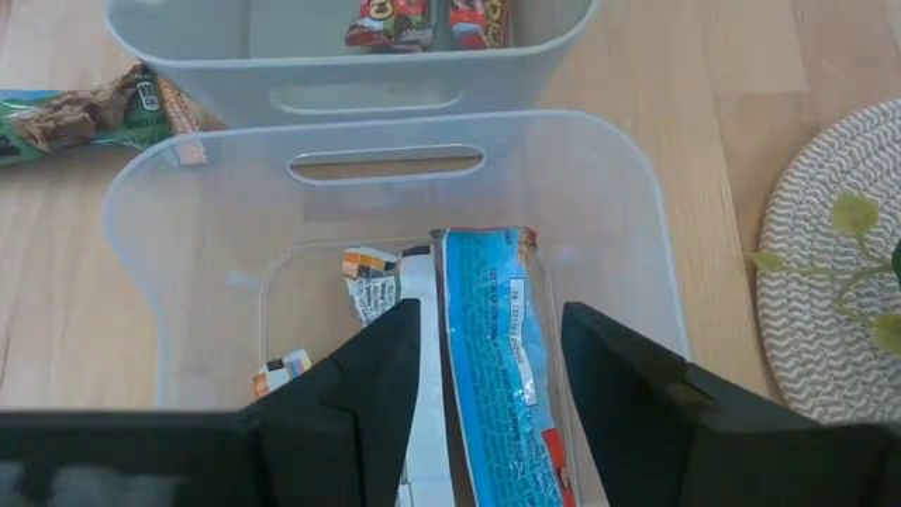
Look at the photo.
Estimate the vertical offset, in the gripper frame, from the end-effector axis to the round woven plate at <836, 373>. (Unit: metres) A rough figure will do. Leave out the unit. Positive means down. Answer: 0.05
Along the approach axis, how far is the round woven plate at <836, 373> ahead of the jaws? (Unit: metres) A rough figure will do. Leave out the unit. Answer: 0.05
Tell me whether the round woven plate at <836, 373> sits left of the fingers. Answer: no
